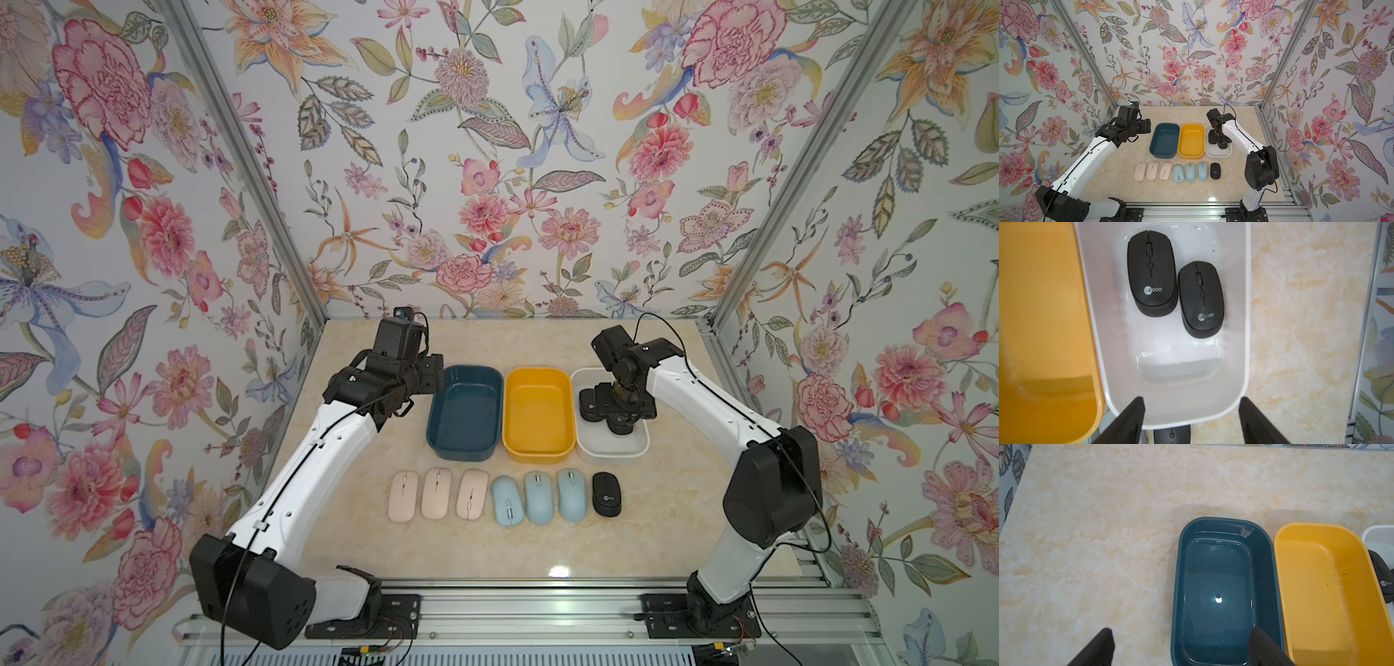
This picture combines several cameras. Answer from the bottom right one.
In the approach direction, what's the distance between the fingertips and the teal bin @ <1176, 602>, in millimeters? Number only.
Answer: 144
